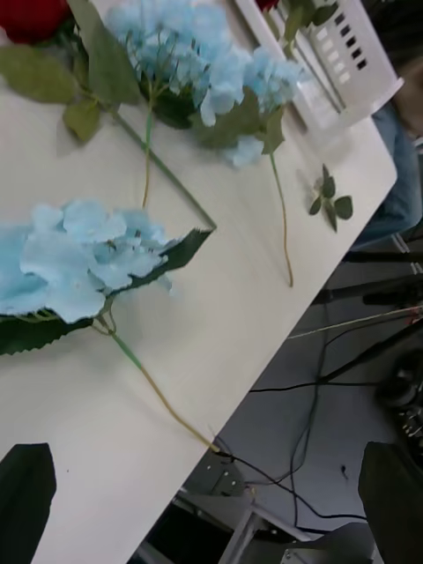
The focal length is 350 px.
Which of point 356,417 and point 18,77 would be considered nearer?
point 18,77

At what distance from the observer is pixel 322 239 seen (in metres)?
0.589

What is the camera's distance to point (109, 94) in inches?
14.05

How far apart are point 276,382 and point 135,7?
137.0cm

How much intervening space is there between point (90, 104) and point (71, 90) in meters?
0.020

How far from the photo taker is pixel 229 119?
17.15 inches

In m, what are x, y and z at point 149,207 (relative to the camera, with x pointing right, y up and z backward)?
(-0.065, 0.082, -0.377)

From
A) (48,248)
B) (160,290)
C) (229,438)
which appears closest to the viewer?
(48,248)

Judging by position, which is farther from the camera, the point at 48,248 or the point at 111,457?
the point at 111,457

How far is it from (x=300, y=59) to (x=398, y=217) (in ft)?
2.793

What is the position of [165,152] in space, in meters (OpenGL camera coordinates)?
(-0.053, 0.155, -0.411)

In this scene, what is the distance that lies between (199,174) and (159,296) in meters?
0.177

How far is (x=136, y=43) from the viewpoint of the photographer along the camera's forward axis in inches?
14.74

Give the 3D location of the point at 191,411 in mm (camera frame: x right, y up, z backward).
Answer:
(-18, -131, -348)

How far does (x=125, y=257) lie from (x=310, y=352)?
1580 millimetres

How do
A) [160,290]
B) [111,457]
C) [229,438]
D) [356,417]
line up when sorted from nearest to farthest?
[111,457] → [160,290] → [229,438] → [356,417]

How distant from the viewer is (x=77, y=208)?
238 mm

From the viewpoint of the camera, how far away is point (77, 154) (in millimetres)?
337

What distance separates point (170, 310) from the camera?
0.361 metres

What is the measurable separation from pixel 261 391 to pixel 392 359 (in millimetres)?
1260

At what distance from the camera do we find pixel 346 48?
726mm

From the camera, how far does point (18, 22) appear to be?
299mm

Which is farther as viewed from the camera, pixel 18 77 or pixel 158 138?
pixel 158 138
